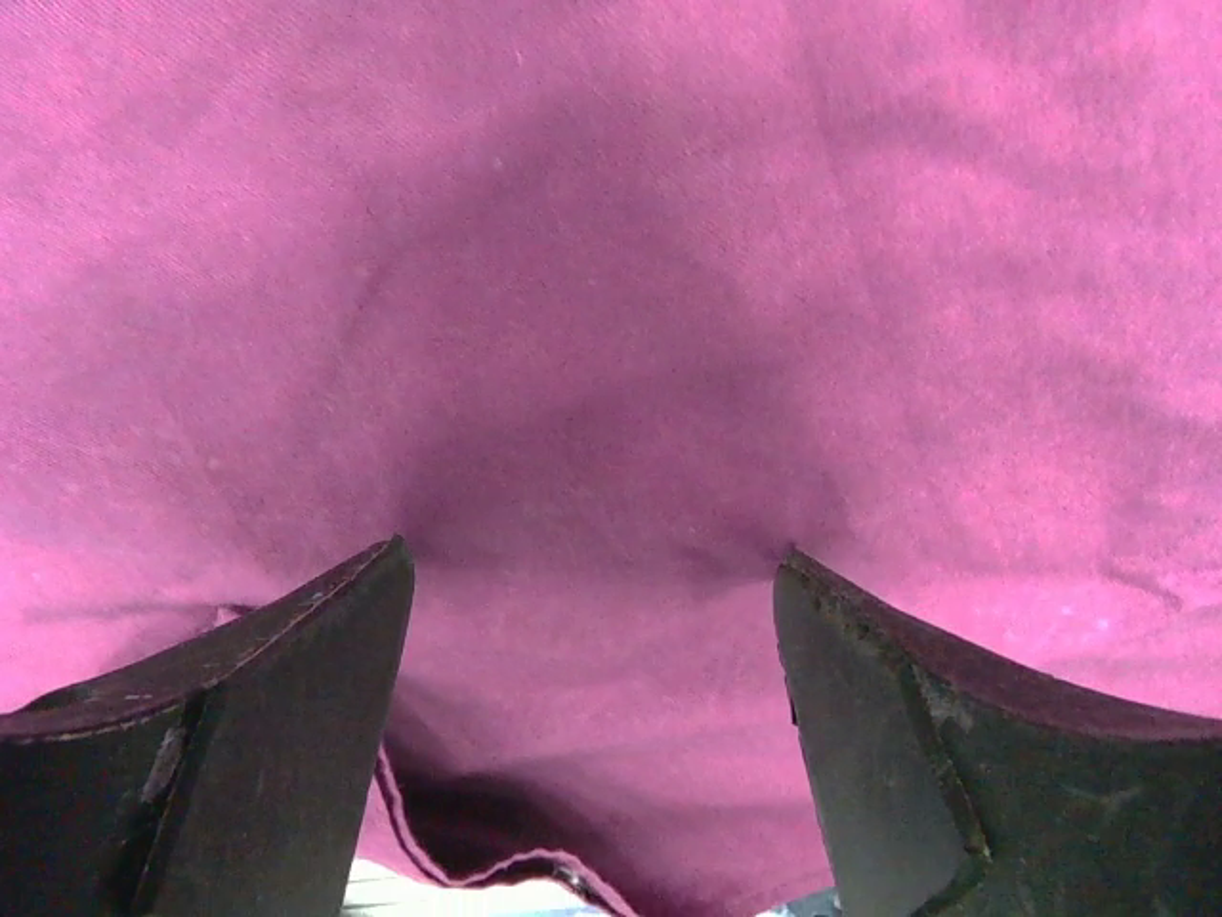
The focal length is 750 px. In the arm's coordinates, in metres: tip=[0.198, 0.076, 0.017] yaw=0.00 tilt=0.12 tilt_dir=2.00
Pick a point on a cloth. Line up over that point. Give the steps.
Cloth: at (608, 300)
Where the gripper would land: (588, 556)
Gap right in the image ≈ 0.004 m
Gap up in the image ≈ 0.058 m
Image right, in the arm's axes = (cos(yaw), sin(yaw)) = (cos(0.00), sin(0.00)) = (1.000, 0.000)
Image up, in the arm's axes = (-sin(yaw), cos(yaw)) = (0.000, 1.000)
Move = gap right * image right + gap up * image up = 0.004 * (1.000, 0.000) + 0.058 * (0.000, 1.000) = (0.004, 0.058) m
New position = tip + move = (0.198, 0.076) + (0.004, 0.058) = (0.202, 0.134) m
Length of the move = sqrt(0.004^2 + 0.058^2) = 0.058 m
Lined up before the move (within 0.02 m)? 0.058 >= 0.02, so no
